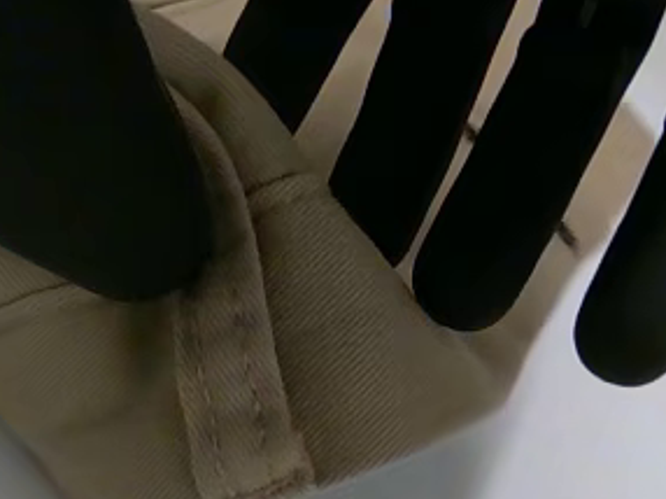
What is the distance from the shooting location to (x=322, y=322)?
109mm

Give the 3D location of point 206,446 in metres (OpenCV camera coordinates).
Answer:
(-0.015, 0.024, 0.110)

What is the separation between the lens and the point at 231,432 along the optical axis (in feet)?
0.359

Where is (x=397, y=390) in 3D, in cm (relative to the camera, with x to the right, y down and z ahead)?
(0.8, 1.7, 10.9)

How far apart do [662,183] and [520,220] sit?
0.020 meters

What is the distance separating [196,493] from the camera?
0.371 feet

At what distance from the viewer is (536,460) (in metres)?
0.195

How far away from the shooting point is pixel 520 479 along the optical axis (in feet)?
0.616

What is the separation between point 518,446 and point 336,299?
102mm

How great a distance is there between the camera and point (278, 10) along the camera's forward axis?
0.460 feet

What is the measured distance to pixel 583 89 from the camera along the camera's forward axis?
13.3cm

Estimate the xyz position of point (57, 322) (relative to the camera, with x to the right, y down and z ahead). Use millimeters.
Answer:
(-35, 9, 115)

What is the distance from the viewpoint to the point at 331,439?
10.9 centimetres

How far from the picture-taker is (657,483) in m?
0.214
